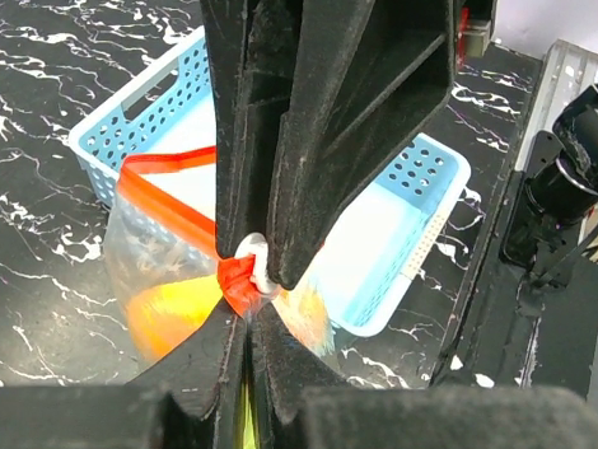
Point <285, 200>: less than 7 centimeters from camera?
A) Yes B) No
B
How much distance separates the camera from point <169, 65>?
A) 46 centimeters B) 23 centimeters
A
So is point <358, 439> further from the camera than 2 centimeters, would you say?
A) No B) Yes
B
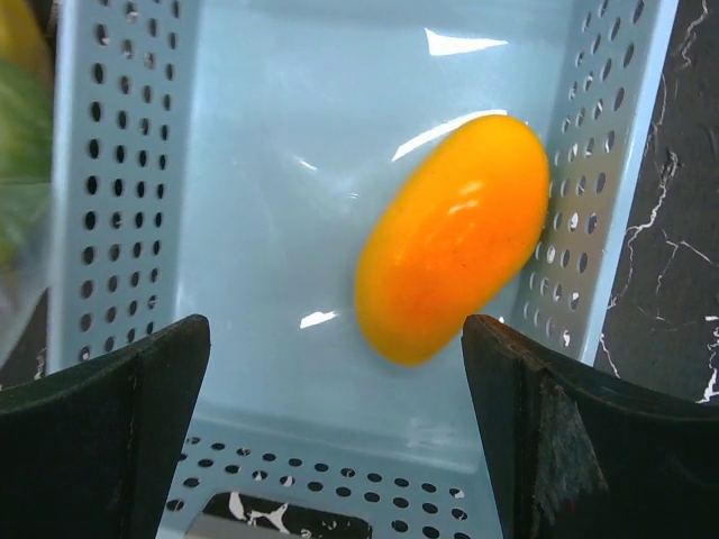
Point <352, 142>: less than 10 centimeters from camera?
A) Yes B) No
B
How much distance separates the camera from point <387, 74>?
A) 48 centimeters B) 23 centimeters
B
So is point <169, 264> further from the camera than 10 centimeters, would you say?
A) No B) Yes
B
